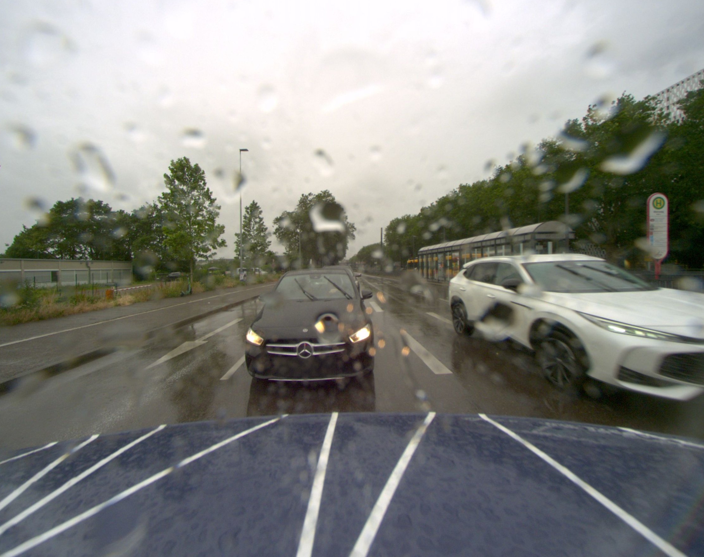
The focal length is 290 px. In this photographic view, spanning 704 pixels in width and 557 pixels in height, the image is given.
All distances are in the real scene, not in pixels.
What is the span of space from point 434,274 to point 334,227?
39266 millimetres

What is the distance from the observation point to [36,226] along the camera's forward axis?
52.6 metres

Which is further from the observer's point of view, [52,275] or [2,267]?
[52,275]

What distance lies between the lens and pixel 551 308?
3.87 meters

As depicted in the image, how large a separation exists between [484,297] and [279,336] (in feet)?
11.8

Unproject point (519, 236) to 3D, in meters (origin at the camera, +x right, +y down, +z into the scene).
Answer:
(7.46, -1.88, 13.31)

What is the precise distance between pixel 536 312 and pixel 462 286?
2300mm

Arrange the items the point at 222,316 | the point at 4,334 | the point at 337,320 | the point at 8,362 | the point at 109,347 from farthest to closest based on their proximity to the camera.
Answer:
the point at 222,316, the point at 4,334, the point at 109,347, the point at 8,362, the point at 337,320

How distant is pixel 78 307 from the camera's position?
11.0m

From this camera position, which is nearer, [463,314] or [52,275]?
[463,314]

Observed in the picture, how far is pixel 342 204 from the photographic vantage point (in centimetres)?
6217

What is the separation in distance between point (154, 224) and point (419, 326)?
6279cm

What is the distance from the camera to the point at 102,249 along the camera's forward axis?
53.8 metres

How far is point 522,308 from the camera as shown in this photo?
13.6 feet

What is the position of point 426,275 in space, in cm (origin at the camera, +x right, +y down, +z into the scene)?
(667, -32, 2637)

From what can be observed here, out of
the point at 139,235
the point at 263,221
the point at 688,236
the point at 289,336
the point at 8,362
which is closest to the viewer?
the point at 289,336

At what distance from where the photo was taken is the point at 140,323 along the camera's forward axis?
8.44m

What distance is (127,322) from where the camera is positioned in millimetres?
8479

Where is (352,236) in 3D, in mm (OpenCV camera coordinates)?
(-109, -9425, 63580)

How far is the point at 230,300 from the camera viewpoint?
47.4 ft

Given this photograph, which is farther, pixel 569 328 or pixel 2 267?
pixel 2 267

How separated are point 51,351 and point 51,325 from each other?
3594 millimetres

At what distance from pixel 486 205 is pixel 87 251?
76.5 metres
